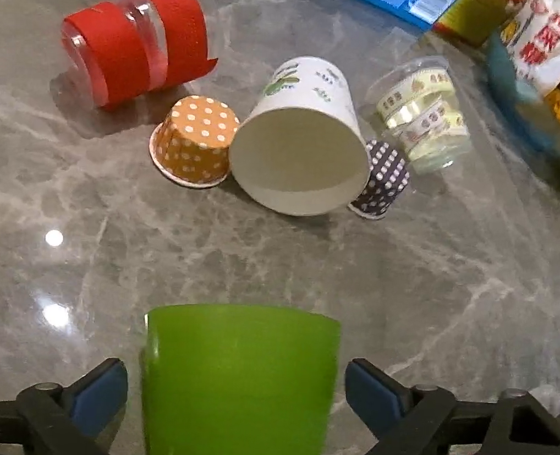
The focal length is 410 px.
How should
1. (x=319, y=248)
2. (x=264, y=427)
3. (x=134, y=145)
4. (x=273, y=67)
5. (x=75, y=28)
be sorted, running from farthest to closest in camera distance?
(x=273, y=67) → (x=319, y=248) → (x=134, y=145) → (x=75, y=28) → (x=264, y=427)

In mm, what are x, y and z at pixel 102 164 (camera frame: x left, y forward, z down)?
(90, 197, -34)

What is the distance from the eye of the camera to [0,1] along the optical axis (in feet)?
0.71

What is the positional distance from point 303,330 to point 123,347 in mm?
86

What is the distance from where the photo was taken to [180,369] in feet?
0.38

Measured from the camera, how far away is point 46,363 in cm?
14.3

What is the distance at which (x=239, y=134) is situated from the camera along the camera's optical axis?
196 mm

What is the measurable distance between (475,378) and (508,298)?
0.315 ft

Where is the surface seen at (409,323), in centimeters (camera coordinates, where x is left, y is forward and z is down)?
(-8.2, 24.4, 5.8)

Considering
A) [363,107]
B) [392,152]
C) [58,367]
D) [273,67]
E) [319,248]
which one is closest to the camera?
[58,367]

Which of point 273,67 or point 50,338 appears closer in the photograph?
point 50,338

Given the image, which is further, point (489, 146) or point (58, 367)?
point (489, 146)

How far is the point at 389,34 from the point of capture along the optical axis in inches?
17.44

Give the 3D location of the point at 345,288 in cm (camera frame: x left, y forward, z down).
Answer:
(-3.8, 23.2, 3.4)

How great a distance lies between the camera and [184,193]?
211mm

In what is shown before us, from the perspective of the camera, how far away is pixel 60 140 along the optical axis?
0.628 ft

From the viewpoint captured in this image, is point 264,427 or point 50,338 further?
point 50,338

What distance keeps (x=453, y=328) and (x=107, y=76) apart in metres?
0.26

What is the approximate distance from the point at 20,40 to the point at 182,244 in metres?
0.18

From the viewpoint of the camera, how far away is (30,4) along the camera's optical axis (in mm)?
226

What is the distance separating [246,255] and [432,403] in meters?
0.14

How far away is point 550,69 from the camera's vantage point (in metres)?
0.41

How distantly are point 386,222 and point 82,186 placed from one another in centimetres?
19.3
